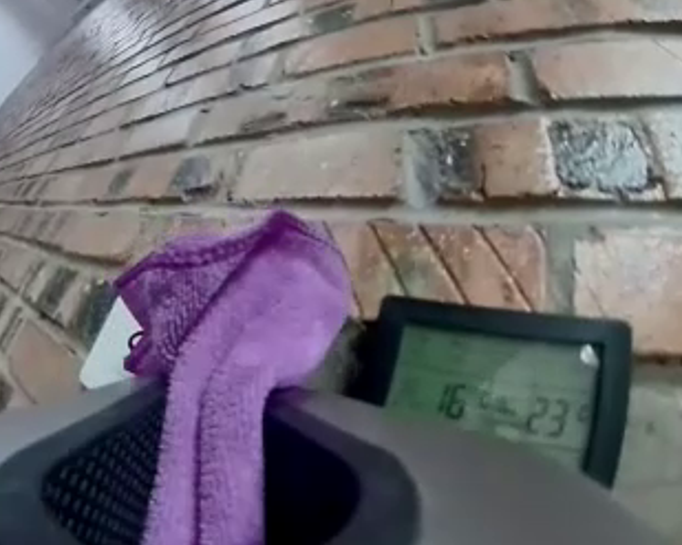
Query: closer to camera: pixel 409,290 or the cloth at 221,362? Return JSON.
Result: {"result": "cloth at 221,362"}
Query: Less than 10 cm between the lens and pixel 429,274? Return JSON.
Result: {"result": false}
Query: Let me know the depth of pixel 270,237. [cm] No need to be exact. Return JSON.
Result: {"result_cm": 10}
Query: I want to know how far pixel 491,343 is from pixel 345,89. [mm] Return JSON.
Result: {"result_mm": 181}
